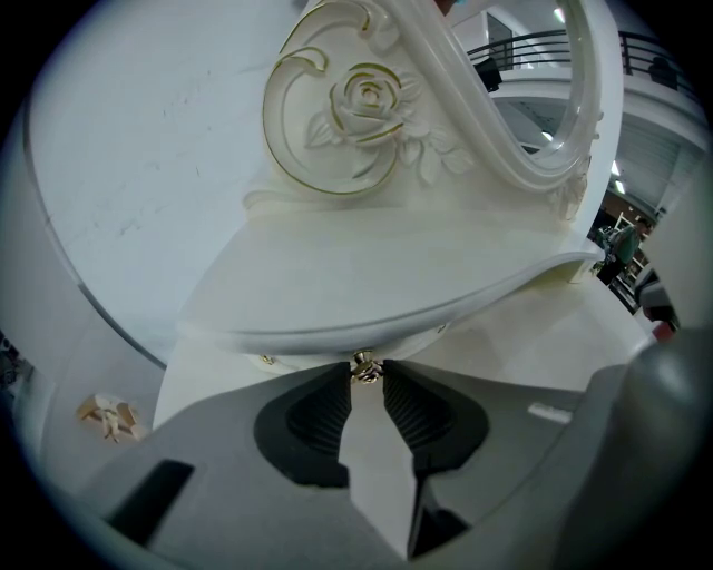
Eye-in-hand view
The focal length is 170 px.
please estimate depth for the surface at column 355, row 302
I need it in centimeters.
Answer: About 8.0 centimeters.
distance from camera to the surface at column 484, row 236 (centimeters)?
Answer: It's 14.2 centimeters away.
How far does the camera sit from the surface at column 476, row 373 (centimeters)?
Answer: 14.2 centimeters, roughly.
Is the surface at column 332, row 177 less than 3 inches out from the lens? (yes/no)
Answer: No
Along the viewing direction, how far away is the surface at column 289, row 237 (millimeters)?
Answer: Depth: 130 millimeters.
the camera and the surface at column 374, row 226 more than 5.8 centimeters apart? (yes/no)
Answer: Yes
